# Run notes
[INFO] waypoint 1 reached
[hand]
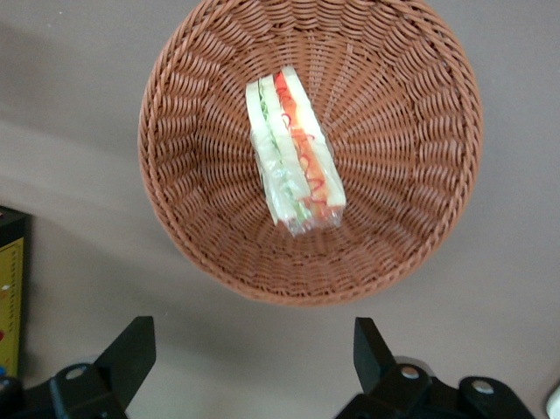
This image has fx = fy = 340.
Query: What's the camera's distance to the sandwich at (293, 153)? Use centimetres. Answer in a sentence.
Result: Seen from the camera, the sandwich at (293, 153) lies at a depth of 24.8cm.
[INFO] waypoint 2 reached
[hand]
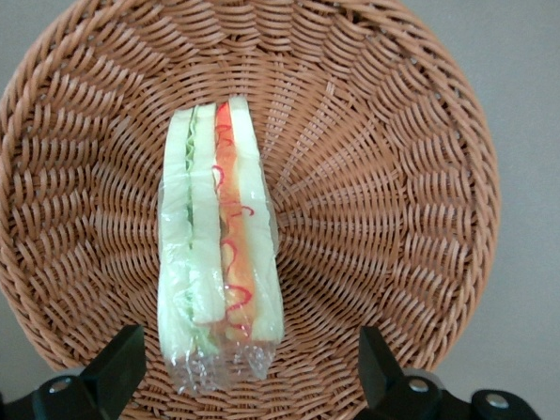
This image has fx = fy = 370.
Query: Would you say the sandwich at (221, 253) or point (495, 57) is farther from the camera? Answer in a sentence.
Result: Between the sandwich at (221, 253) and point (495, 57), the object deeper in the scene is point (495, 57).
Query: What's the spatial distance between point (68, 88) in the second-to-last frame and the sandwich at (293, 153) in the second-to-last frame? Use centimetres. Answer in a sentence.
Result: The actual distance between point (68, 88) in the second-to-last frame and the sandwich at (293, 153) in the second-to-last frame is close to 25.3cm.
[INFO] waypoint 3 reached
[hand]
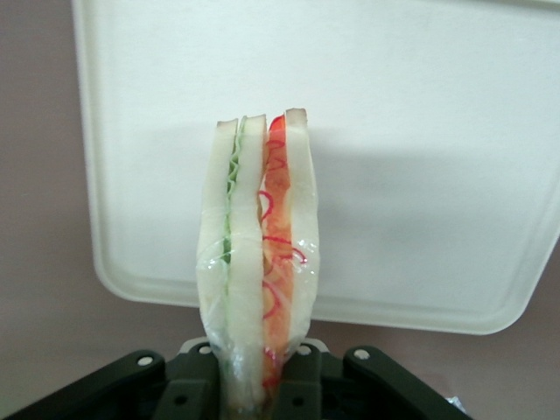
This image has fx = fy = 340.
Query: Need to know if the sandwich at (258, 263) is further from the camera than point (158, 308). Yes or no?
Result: No
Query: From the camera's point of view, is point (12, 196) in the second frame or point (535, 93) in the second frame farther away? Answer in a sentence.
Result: Seen from the camera, of point (535, 93) in the second frame and point (12, 196) in the second frame the further one is point (535, 93) in the second frame.
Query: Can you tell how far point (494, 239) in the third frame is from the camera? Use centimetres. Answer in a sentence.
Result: The distance from the camera to point (494, 239) in the third frame is 29.0cm.
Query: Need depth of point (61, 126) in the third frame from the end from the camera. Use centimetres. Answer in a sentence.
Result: Relative to the camera, point (61, 126) in the third frame from the end sits at a depth of 35.0cm.
